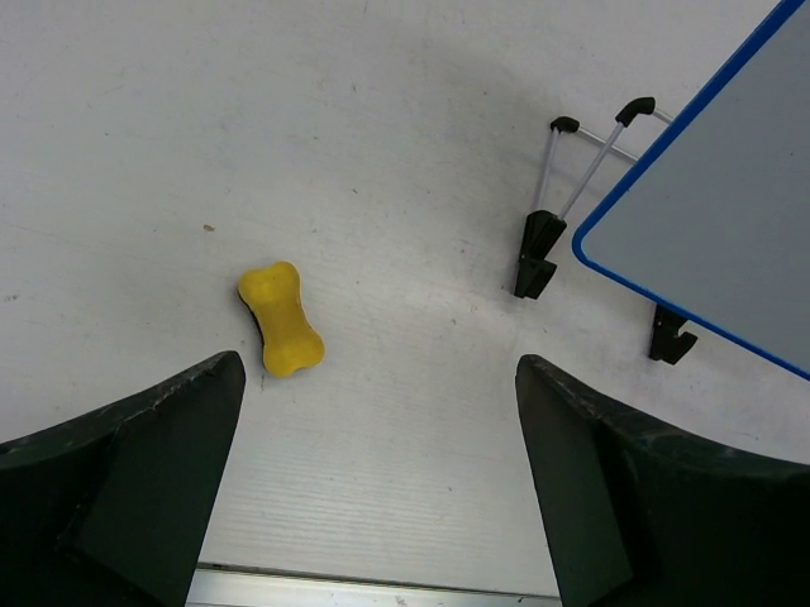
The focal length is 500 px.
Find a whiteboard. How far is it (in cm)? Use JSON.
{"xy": [701, 228], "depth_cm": 27.0}
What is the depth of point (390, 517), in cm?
34.9
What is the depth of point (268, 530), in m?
0.323
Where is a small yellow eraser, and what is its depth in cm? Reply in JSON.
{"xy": [271, 290], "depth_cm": 32.1}
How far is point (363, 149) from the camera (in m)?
0.373
